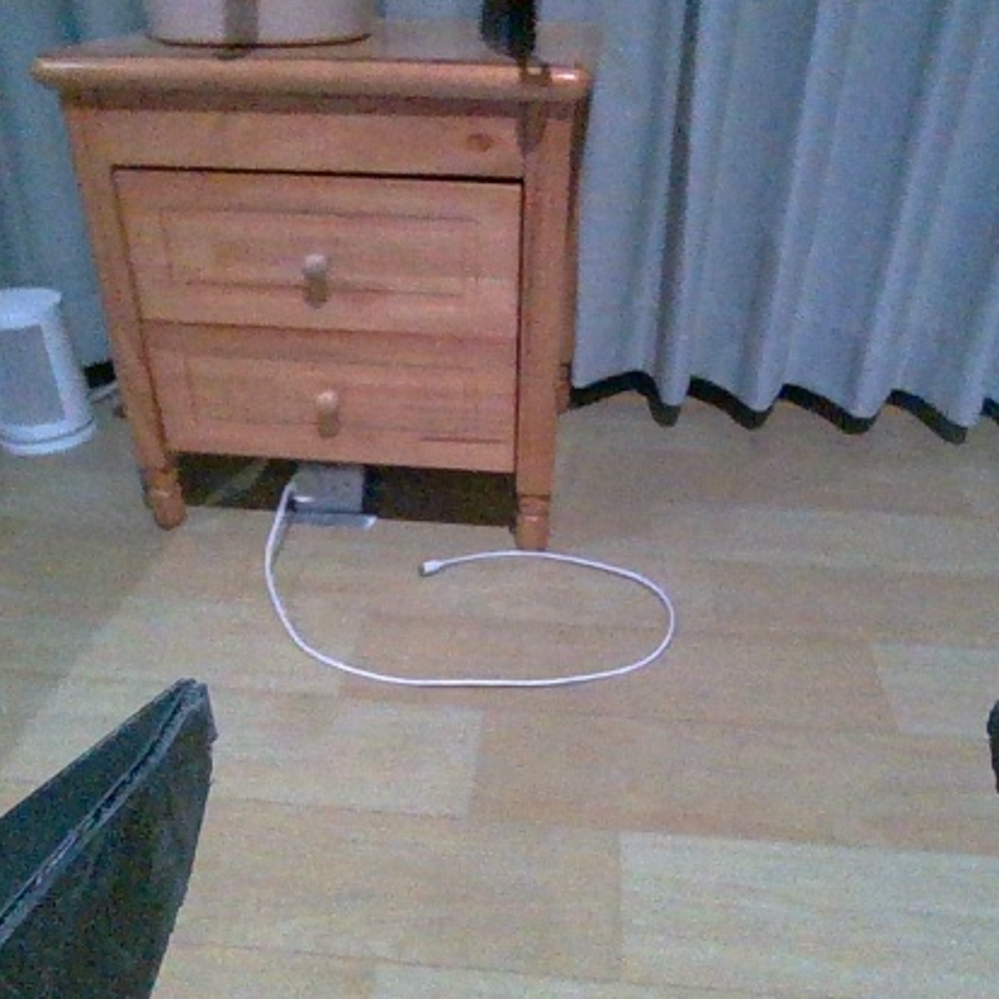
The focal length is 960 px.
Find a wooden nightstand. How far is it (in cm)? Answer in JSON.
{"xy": [331, 228], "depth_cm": 87.0}
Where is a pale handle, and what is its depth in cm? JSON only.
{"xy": [326, 406], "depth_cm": 96.2}
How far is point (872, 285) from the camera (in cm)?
103.8
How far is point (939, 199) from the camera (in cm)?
99.0
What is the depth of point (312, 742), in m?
0.846
